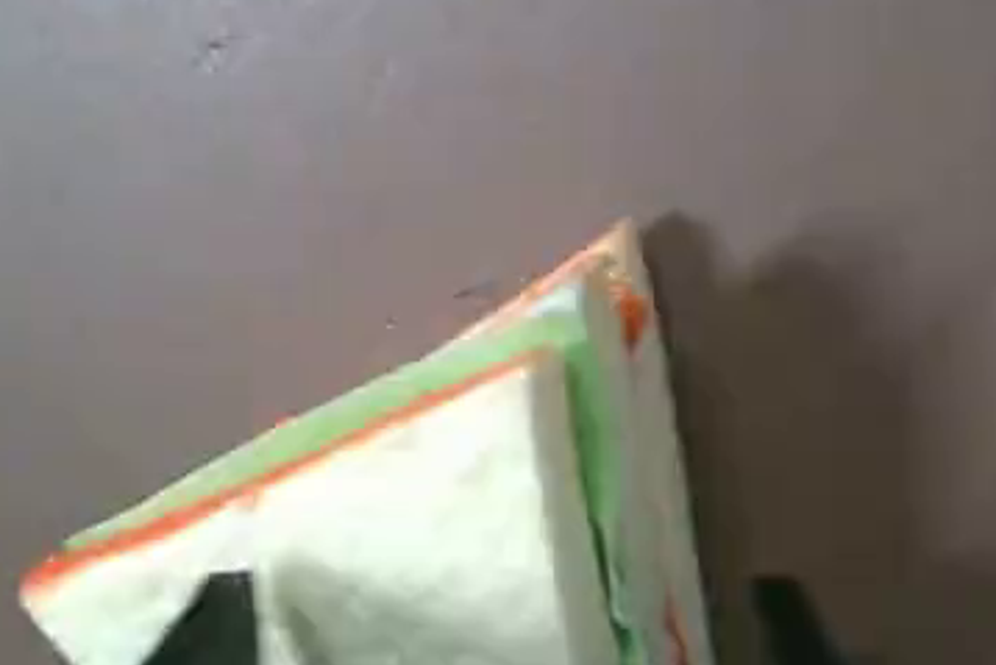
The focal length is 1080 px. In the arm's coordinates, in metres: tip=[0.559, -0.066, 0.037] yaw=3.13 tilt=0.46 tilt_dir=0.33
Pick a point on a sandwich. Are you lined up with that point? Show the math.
Sandwich: pixel (424, 646)
Where the gripper would land: (509, 610)
Error right in the image: about -0.003 m
Error up in the image: about 0.005 m (measured parallel to the ground, though from here the point appears below the landing spot)
Image right, in the arm's axes = (cos(yaw), sin(yaw)) = (cos(3.13), sin(3.13)) = (-1.000, 0.012)
Image up, in the arm's axes = (-sin(yaw), cos(yaw)) = (-0.012, -1.000)
Move = error right * image right + error up * image up = -0.003 * (-1.000, 0.012) + 0.005 * (-0.012, -1.000) = (0.003, -0.005) m
Target = tip + move = (0.559, -0.066) + (0.003, -0.005) = (0.562, -0.071) m
Distance to move = sqrt(0.003^2 + (-0.005)^2) = 0.006 m
Lined up (within 0.02 m)? 0.006 < 0.02, so yes
